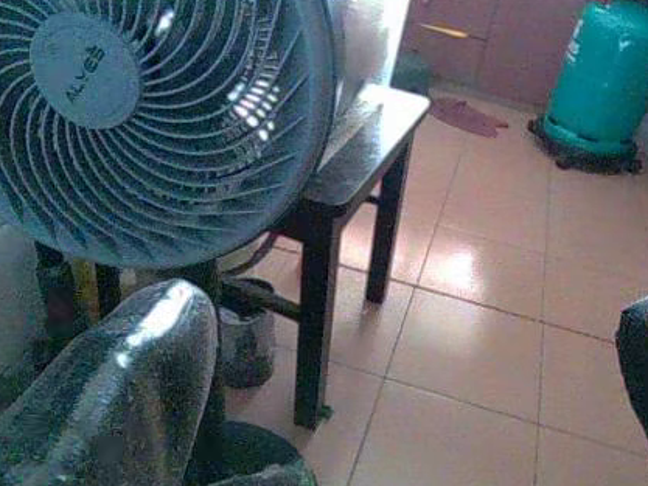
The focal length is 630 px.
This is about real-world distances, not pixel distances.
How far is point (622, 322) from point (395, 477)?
0.86 m

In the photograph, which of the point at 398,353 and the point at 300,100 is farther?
the point at 398,353

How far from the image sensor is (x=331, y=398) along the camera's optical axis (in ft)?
3.27

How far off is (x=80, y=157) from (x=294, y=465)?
478mm

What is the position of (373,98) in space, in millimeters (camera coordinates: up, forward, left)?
(210, 927, -74)

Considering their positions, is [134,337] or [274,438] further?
[274,438]

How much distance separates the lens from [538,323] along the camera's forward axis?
3.879 ft

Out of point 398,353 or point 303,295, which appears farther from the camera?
point 398,353

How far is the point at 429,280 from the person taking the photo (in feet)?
4.13

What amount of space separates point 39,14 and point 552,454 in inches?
35.33

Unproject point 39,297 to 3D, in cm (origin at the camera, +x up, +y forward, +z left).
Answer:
(-8.1, 95.4, 41.6)

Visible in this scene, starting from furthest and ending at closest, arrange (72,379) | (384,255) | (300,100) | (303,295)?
(384,255) > (303,295) > (300,100) > (72,379)

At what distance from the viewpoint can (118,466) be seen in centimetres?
6.5

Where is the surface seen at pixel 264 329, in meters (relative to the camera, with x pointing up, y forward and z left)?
(-0.132, 0.954, 0.088)

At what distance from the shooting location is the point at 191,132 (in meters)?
0.34

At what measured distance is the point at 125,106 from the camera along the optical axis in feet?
1.10

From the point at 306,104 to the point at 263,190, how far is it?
0.05 metres

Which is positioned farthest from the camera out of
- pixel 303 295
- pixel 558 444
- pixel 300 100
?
pixel 558 444

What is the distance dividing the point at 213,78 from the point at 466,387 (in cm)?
83.1

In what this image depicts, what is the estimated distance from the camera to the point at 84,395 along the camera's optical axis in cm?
6.6

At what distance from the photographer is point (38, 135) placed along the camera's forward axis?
0.36 metres

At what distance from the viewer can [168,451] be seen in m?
0.08

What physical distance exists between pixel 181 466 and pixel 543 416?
1013mm
